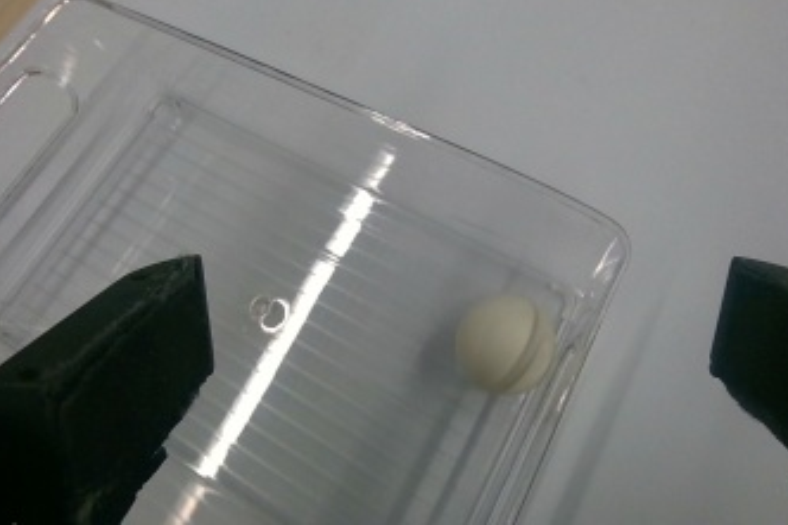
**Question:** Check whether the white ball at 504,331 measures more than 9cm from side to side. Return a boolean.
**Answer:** False

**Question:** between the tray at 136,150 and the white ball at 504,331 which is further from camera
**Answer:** The tray

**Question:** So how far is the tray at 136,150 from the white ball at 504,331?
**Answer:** 0.23m

